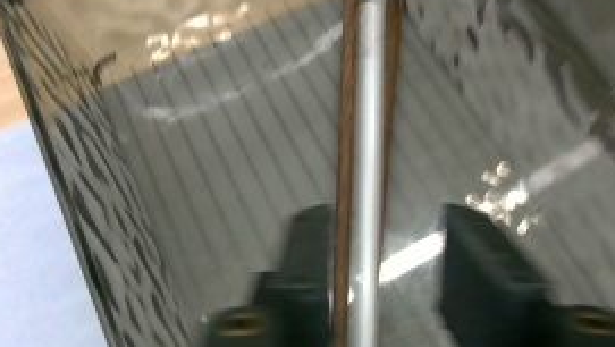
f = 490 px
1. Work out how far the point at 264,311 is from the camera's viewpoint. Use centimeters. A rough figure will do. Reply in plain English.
The distance between the lens and the point at 264,311 is 7 cm.
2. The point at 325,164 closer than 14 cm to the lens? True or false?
false
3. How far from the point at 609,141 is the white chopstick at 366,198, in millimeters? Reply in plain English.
In the real scene, the white chopstick at 366,198 and the point at 609,141 are separated by 93 mm, point to point.
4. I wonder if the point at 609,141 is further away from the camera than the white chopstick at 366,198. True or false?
false
